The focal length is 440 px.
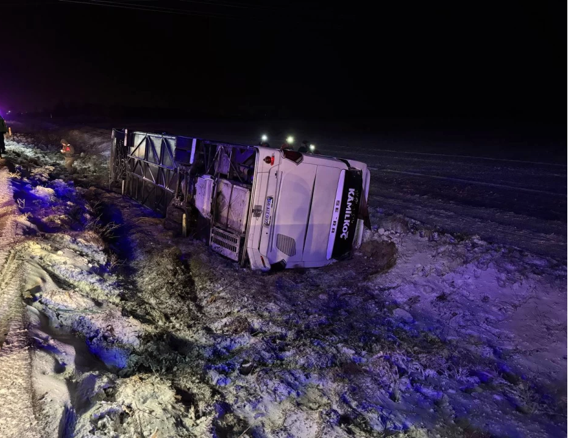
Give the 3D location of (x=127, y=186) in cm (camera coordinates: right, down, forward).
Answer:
(-477, -94, 1259)

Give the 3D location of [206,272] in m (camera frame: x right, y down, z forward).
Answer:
(-1.43, 0.90, 7.34)

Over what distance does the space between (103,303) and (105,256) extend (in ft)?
5.86

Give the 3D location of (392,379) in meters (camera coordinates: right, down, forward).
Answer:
(1.02, 1.63, 4.55)

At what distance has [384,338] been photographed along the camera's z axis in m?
5.44

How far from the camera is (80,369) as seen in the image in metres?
3.82

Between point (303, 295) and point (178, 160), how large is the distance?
4.74 meters

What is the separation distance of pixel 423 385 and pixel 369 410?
2.51 feet

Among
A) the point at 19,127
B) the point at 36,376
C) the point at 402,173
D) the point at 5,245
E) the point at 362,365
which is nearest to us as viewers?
the point at 36,376

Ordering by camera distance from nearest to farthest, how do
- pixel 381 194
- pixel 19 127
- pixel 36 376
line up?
pixel 36 376
pixel 381 194
pixel 19 127

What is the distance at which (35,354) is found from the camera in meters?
3.64

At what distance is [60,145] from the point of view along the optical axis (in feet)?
68.7

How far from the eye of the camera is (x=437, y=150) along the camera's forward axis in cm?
1638

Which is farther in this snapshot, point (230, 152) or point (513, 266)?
point (230, 152)

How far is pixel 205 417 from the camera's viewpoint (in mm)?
3723

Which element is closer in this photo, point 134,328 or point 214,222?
point 134,328

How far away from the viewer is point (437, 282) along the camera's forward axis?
21.8 feet

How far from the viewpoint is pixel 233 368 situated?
4.65m

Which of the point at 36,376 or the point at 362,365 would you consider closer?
the point at 36,376

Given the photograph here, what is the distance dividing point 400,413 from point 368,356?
947mm

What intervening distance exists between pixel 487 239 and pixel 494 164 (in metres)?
6.94

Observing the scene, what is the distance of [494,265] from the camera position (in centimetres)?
653

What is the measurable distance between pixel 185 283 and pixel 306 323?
2.28 metres
